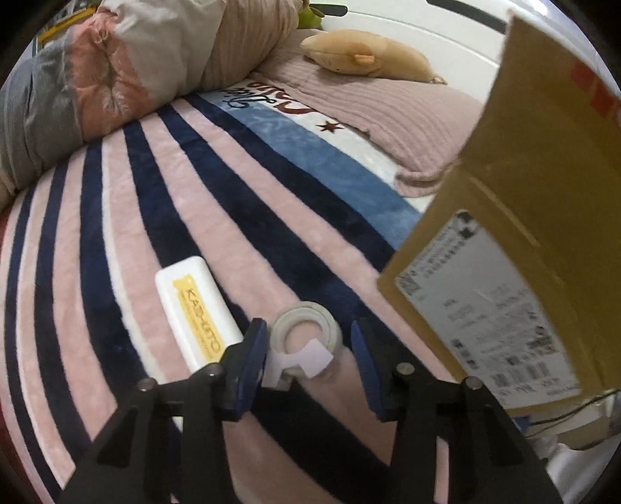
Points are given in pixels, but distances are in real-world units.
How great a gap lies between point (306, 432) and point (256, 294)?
0.088m

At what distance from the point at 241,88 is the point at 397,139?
0.356 metres

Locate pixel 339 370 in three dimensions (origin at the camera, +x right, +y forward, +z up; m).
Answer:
(0.017, 0.125, -0.061)

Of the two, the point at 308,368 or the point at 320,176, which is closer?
the point at 308,368

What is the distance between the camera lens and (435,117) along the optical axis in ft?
0.748

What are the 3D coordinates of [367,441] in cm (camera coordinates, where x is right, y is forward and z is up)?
(3.2, 10.1, -9.9)

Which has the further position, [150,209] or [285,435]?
[150,209]

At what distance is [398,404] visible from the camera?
0.207ft

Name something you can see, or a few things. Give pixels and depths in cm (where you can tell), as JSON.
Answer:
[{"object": "yellow label", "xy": [198, 310], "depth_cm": 11.7}, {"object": "cardboard box", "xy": [524, 248]}, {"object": "white tape roll", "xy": [307, 324], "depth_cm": 13.3}]

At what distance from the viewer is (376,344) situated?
9.4cm

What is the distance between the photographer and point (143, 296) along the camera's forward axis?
5.04 inches

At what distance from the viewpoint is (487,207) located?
7.2 cm

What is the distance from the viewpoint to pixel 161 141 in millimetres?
237

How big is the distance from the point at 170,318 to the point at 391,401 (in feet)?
0.373

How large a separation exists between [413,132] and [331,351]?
10.28 inches

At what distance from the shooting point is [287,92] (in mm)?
364

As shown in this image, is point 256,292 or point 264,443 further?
point 256,292

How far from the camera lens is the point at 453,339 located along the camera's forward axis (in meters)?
0.119
